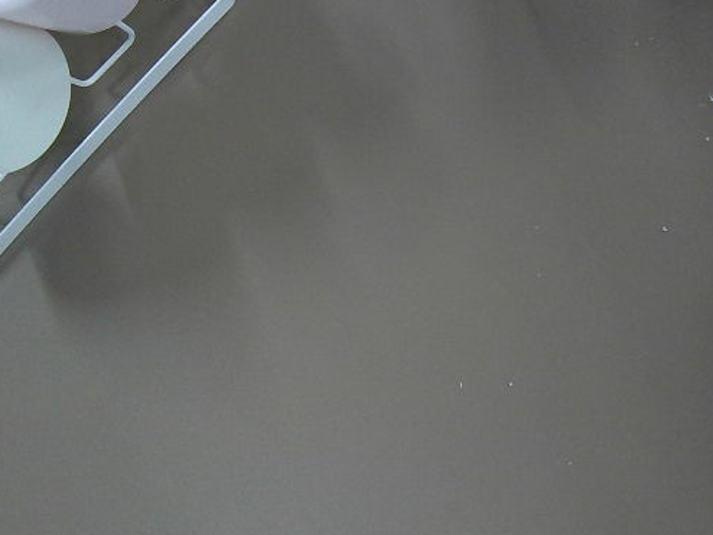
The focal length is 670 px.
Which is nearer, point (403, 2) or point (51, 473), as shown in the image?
point (403, 2)

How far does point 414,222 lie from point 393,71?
0.286 ft

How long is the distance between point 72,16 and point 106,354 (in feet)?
0.652

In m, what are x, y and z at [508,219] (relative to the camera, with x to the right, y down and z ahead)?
(0.084, -0.026, 0.367)

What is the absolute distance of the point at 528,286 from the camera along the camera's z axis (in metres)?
0.365

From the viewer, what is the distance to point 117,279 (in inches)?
15.91

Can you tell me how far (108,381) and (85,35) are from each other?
20.8 cm

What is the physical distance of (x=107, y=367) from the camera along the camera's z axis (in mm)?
405

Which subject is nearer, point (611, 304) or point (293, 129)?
point (611, 304)

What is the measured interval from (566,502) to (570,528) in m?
0.014

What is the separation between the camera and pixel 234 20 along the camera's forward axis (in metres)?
0.393

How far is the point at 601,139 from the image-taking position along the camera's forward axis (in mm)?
359

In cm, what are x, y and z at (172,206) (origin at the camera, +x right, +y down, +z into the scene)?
(-10.9, -3.6, 39.9)

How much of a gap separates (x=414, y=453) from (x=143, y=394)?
0.163 meters

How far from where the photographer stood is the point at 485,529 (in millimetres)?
369

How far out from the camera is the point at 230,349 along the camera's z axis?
0.393m

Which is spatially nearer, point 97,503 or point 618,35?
point 618,35

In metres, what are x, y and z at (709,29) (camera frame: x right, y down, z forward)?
(0.189, -0.128, 0.350)

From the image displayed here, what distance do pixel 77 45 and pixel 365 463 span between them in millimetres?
300

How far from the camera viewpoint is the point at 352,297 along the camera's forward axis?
1.250 feet

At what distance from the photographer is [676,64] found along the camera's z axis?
353 mm
